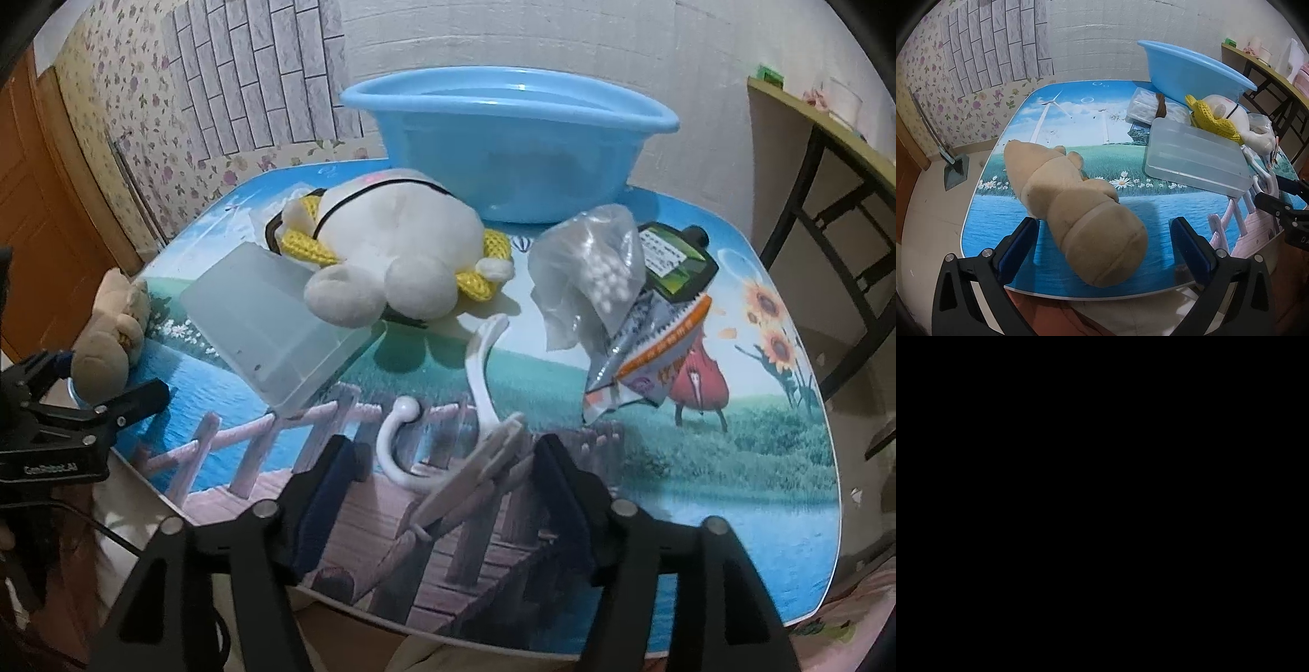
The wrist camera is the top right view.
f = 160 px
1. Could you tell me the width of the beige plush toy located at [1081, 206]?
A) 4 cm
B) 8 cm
A
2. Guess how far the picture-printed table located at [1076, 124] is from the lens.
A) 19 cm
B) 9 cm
A
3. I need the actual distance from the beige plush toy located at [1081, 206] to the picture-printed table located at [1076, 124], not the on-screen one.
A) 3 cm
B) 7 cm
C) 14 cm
C
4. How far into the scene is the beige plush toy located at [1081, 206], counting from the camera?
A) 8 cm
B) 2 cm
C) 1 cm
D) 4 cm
A
